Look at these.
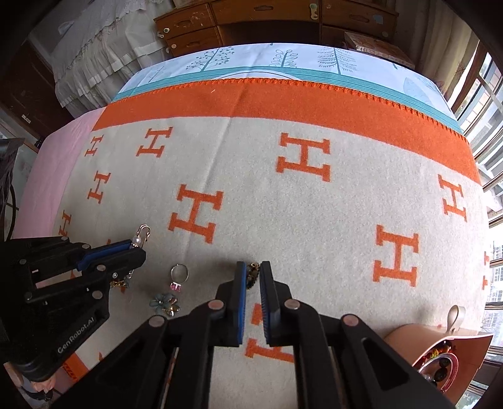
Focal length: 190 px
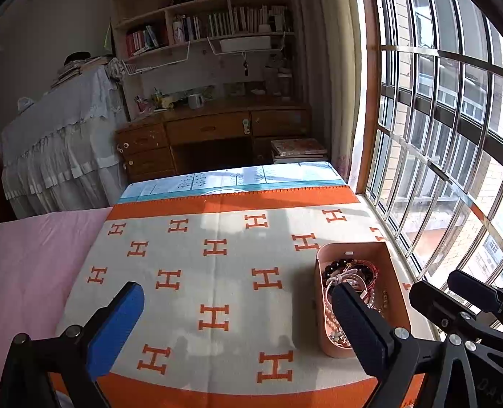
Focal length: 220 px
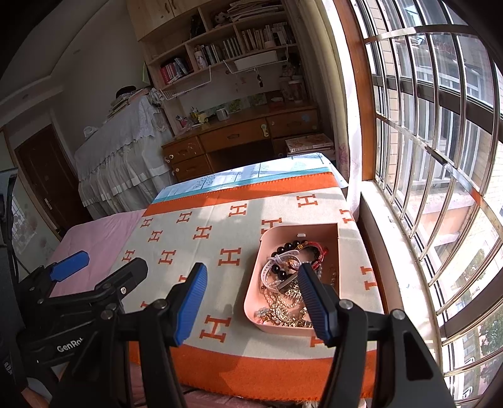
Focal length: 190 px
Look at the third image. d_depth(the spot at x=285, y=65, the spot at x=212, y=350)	38.5 inches
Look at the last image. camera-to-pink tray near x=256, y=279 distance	11.3 inches
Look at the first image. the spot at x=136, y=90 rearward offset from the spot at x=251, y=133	3.7 inches
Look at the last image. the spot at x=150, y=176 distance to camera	55.8 inches
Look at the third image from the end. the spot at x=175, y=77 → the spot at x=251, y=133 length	8.7 inches
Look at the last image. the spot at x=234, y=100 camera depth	60.1 inches
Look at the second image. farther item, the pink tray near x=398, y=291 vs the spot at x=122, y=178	the spot at x=122, y=178
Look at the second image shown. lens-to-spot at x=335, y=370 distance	8.7 inches
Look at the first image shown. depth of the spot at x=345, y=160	5.9 inches
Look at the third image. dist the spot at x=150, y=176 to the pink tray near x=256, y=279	58.3 inches
